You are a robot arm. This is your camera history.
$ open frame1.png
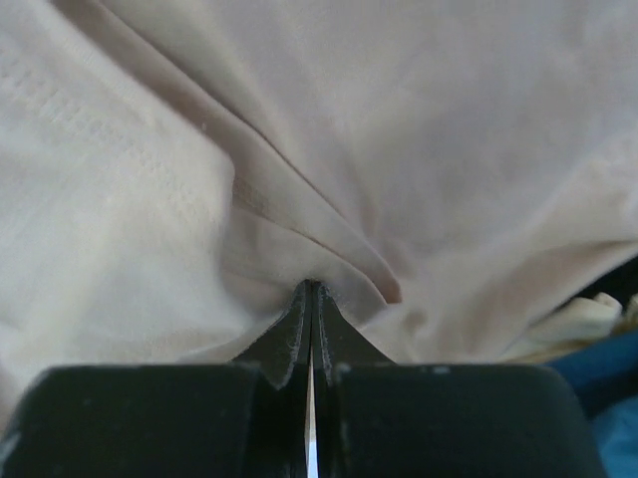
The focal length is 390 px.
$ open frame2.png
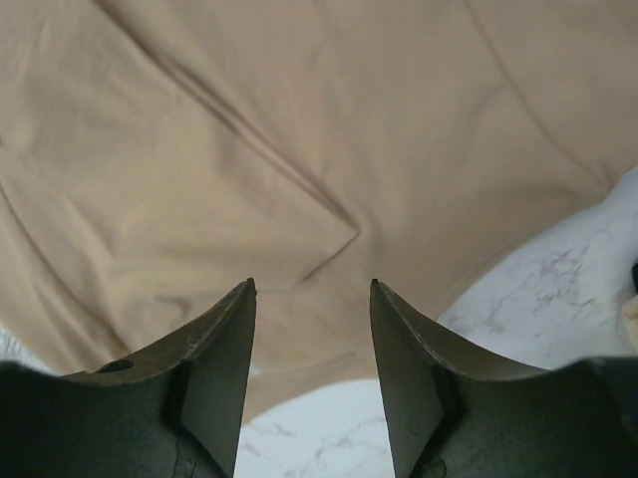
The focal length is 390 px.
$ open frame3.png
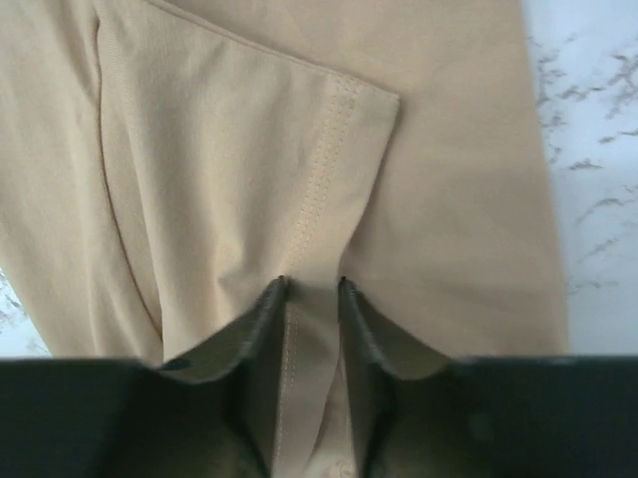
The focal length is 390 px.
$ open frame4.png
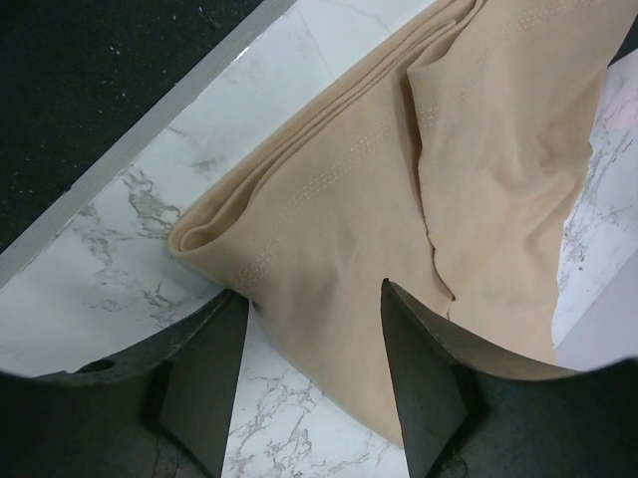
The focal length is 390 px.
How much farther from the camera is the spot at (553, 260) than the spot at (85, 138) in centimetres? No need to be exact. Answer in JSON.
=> {"estimate_cm": 22}
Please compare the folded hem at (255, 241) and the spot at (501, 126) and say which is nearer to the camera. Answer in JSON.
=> {"estimate": "folded hem at (255, 241)"}
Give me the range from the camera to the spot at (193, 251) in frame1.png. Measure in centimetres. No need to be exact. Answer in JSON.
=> {"estimate_cm": 12}
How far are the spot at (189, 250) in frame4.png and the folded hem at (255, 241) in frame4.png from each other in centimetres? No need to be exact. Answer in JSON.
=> {"estimate_cm": 2}
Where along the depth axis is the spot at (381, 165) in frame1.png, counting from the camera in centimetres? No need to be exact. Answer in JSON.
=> {"estimate_cm": 13}
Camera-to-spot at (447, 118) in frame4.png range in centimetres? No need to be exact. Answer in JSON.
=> {"estimate_cm": 16}
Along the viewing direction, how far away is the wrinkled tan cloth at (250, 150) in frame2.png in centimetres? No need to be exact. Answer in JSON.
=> {"estimate_cm": 21}
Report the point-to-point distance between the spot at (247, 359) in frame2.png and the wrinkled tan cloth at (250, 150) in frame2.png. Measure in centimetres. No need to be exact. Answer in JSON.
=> {"estimate_cm": 12}
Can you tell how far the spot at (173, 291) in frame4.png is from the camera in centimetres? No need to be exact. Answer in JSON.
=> {"estimate_cm": 13}
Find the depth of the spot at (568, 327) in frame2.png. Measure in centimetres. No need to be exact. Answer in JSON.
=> {"estimate_cm": 23}
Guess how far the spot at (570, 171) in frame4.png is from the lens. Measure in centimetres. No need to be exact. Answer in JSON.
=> {"estimate_cm": 25}
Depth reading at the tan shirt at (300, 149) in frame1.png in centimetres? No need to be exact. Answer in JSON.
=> {"estimate_cm": 12}
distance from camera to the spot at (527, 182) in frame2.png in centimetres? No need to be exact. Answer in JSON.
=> {"estimate_cm": 20}
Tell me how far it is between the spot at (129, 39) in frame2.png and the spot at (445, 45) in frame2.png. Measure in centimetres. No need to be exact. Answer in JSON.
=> {"estimate_cm": 15}
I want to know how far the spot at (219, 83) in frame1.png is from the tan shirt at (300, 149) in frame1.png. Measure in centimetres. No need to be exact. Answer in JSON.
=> {"estimate_cm": 3}
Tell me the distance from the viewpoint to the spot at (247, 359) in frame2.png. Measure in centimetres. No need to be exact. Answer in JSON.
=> {"estimate_cm": 13}
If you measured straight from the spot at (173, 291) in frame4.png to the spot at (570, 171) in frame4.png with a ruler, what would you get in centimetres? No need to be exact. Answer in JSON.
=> {"estimate_cm": 25}
